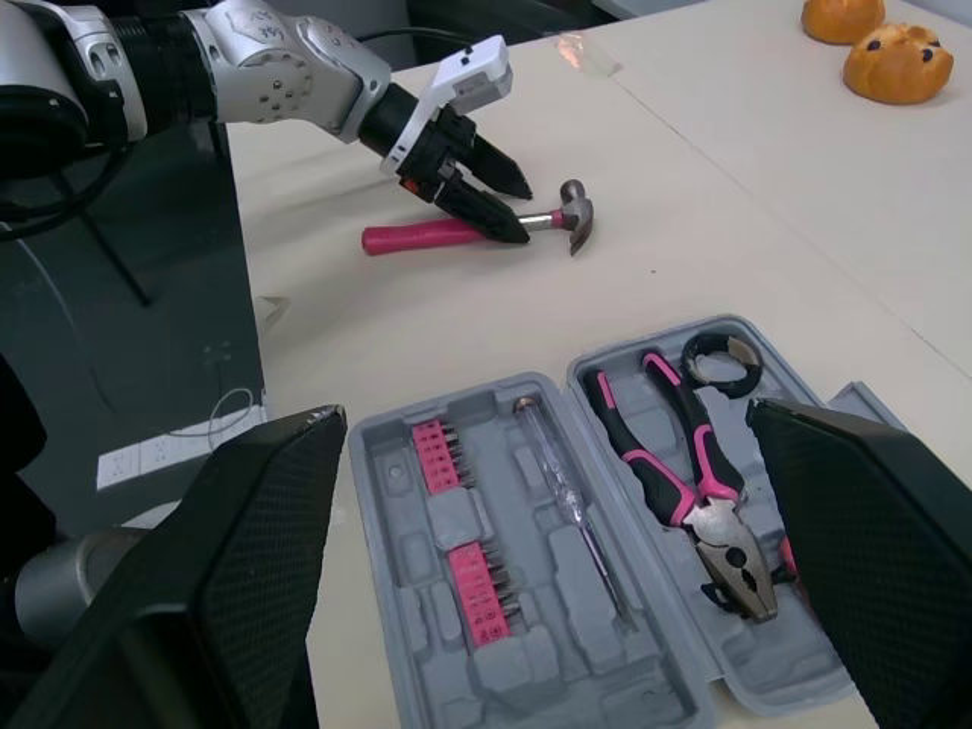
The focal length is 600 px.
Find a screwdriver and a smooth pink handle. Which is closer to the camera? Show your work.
Screwdriver: pixel (568, 497), depth ~ 30.7 cm
Smooth pink handle: pixel (436, 234), depth ~ 46.3 cm
Depths: 30.7 < 46.3
Closer to the camera: screwdriver
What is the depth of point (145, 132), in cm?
33.1
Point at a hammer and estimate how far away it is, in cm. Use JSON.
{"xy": [574, 219], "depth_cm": 46.1}
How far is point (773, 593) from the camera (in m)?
0.265
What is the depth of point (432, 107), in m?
0.405
